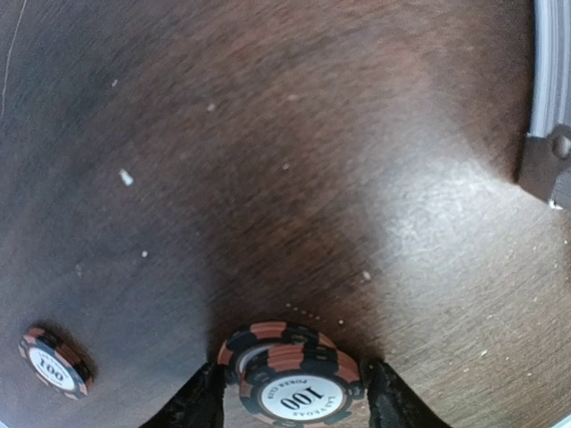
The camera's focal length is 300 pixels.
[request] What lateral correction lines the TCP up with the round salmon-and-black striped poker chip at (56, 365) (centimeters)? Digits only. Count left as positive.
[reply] 10.2
